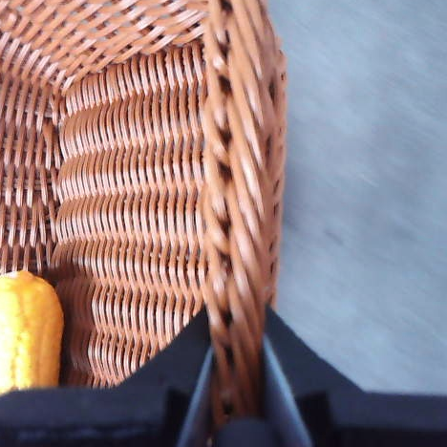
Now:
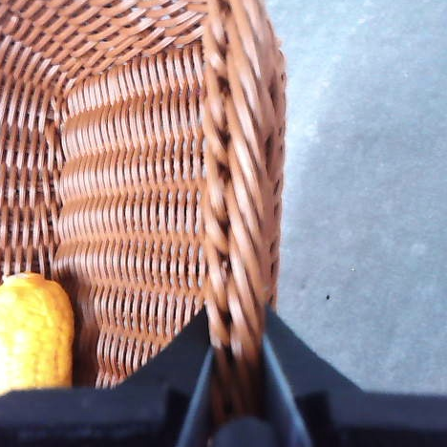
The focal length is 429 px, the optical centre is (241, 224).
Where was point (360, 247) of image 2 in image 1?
[377, 141]
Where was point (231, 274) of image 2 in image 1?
moved
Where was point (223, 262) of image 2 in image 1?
moved
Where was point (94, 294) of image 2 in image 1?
moved
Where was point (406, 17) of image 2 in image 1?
out of view
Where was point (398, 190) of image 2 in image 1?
[433, 22]
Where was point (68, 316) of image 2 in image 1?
moved
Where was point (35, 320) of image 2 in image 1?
moved
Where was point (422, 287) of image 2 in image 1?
out of view
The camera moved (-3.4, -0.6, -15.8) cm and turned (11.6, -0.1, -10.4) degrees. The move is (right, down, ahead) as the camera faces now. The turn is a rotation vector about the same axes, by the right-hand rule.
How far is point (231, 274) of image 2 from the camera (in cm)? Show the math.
Match in image 1: it moved, so can't triangulate
Depth ~ 9.4 cm
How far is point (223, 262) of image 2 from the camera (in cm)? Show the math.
Match in image 1: it moved, so can't triangulate
Depth ~ 9.6 cm
